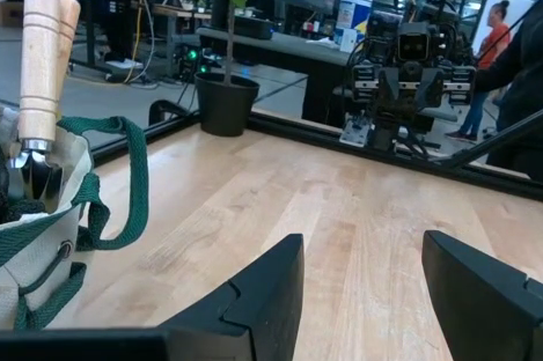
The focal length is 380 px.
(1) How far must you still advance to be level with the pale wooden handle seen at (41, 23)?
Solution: approx. 5.3 inches
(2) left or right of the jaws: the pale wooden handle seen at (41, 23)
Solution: left
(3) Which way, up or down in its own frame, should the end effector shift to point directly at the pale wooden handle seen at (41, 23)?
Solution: up
